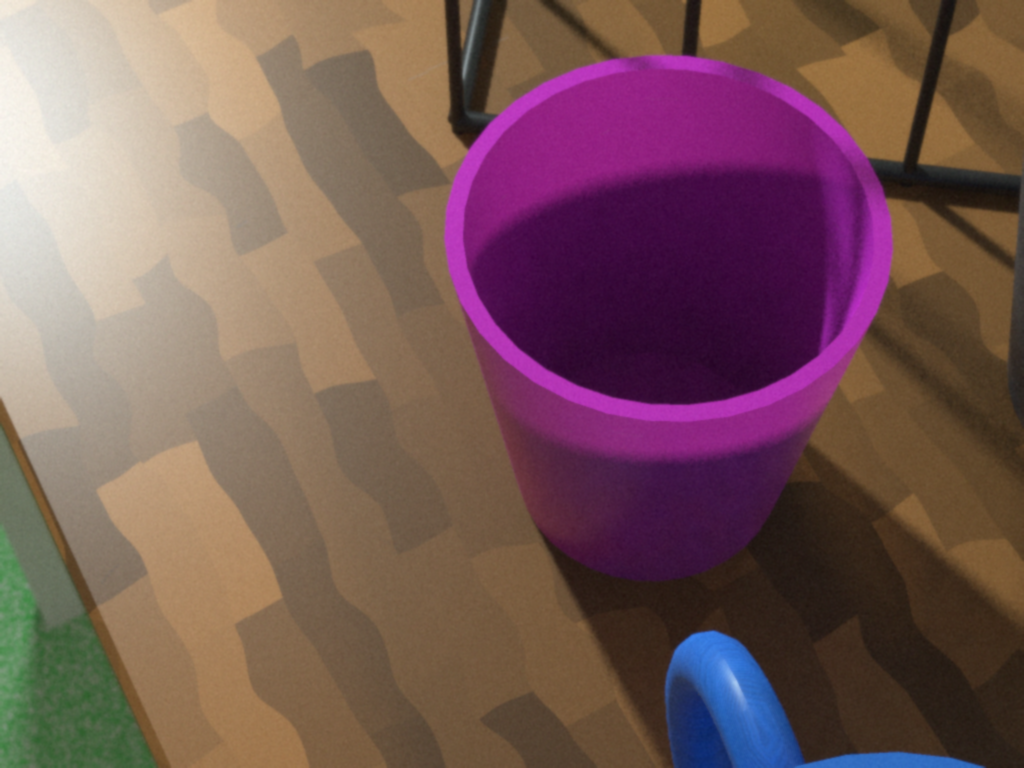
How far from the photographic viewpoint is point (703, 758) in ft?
1.171

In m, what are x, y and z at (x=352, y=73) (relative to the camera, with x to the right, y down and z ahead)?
(-0.035, -0.068, 0.479)

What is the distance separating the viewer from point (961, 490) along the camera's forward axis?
42.4 centimetres

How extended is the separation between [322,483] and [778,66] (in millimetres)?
140

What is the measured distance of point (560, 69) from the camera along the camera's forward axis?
479mm

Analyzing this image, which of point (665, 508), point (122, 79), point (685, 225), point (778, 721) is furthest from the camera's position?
point (122, 79)

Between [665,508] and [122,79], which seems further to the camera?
[122,79]

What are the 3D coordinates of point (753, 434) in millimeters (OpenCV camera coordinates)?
(39, 8, 353)

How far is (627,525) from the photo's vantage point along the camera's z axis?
1.271 ft

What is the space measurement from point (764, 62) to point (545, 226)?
0.104 m

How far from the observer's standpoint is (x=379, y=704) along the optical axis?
402mm

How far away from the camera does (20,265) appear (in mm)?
453

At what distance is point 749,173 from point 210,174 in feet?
0.426

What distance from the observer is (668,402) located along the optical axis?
43.0cm

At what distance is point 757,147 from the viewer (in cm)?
38.5

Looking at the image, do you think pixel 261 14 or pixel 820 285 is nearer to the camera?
pixel 820 285

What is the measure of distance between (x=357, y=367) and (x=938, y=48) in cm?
13.0
